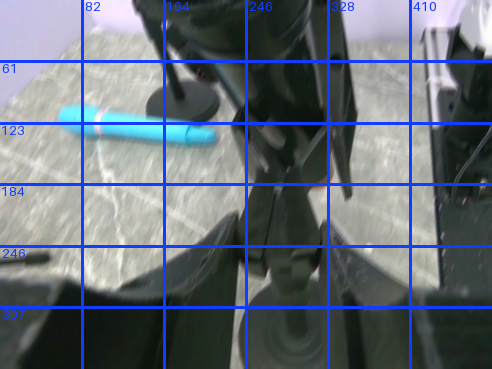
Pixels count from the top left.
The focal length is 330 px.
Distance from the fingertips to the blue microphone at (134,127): forty centimetres.
